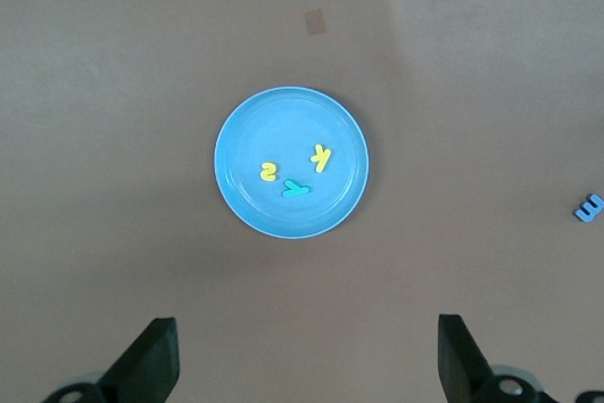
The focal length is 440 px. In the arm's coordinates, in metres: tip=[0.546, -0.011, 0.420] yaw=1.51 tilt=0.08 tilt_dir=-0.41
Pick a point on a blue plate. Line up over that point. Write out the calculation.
Blue plate: pixel (290, 187)
Going straight down, the gripper lands at: (338, 154)
Gap right in the image ≈ -0.065 m
Gap up in the image ≈ -0.042 m
Image right, in the arm's axes = (cos(yaw), sin(yaw)) = (cos(1.51), sin(1.51)) = (0.061, 0.998)
Image up, in the arm's axes = (-sin(yaw), cos(yaw)) = (-0.998, 0.061)
Move = gap right × image right + gap up × image up = -0.065 × (0.061, 0.998) + (-0.042) × (-0.998, 0.061) = (0.038, -0.067) m
Goal = tip + move = (0.546, -0.011) + (0.038, -0.067) = (0.584, -0.078) m
Length of the move = √(0.038² + (-0.067)²) = 0.077 m
Lined up before moving (within 0.02 m)? 0.077 ≥ 0.02, so no
